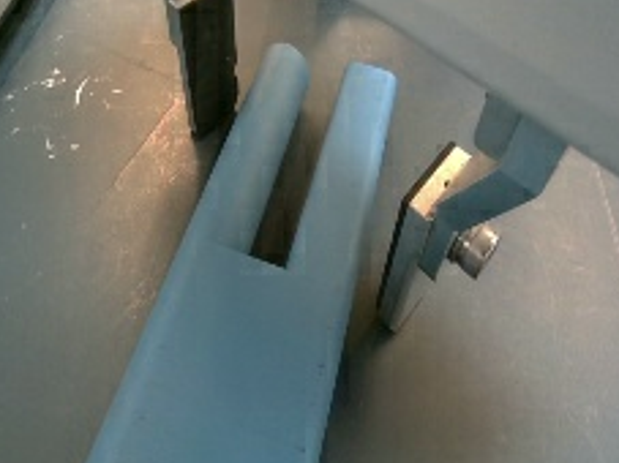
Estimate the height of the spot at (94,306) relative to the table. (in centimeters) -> 0.0 centimetres
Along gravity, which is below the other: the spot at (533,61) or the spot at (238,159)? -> the spot at (238,159)
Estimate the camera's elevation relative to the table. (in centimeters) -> 11.5 centimetres
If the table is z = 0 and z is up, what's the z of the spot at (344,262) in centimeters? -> 2.0 centimetres
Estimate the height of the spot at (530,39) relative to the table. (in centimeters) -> 8.4 centimetres
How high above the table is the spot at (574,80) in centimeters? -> 8.2 centimetres
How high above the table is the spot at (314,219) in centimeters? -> 2.0 centimetres
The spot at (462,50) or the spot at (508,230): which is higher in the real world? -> the spot at (462,50)
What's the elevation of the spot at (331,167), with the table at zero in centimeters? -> 2.0 centimetres
